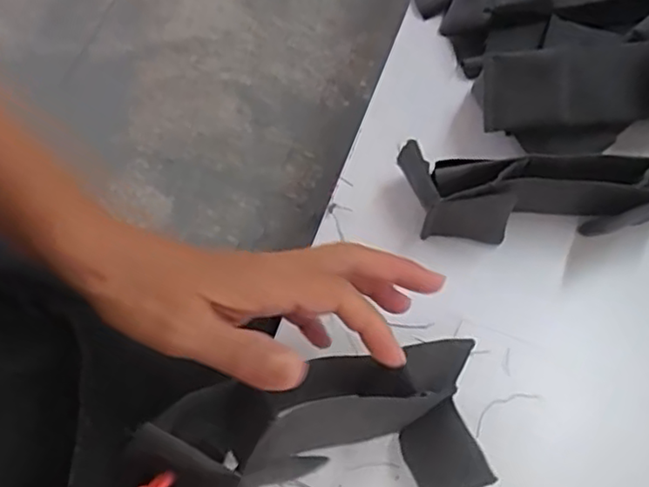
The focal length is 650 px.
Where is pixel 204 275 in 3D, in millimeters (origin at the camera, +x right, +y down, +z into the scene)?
(-50, 14, 269)

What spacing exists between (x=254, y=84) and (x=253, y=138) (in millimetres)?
141

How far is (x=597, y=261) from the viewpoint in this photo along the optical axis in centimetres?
40.0

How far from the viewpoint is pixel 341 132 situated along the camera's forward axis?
1.397 metres

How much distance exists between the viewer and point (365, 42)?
59.04 inches

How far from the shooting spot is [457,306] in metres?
0.386

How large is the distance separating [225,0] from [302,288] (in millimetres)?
1542

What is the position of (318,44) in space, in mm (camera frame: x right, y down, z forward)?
(-14, -465, 1581)

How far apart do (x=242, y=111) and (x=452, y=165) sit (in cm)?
115.1

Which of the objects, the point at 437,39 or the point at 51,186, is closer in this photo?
the point at 51,186

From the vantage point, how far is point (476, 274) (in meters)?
0.396

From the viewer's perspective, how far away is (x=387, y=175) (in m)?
0.430

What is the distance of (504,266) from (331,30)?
1.312 meters

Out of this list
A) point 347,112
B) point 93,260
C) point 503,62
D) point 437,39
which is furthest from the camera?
point 347,112

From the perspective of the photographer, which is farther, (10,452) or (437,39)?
(437,39)

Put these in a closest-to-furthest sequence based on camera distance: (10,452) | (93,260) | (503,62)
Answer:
(93,260) → (10,452) → (503,62)

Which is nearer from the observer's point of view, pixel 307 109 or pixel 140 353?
pixel 140 353

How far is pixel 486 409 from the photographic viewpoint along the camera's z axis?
36.0cm

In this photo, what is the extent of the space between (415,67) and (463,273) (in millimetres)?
165

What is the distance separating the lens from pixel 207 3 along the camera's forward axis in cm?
167.6

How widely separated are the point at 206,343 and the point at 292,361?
1.37 inches

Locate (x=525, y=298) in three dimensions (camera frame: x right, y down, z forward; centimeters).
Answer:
(12.1, 3.3, 39.1)

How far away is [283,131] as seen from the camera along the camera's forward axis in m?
1.446
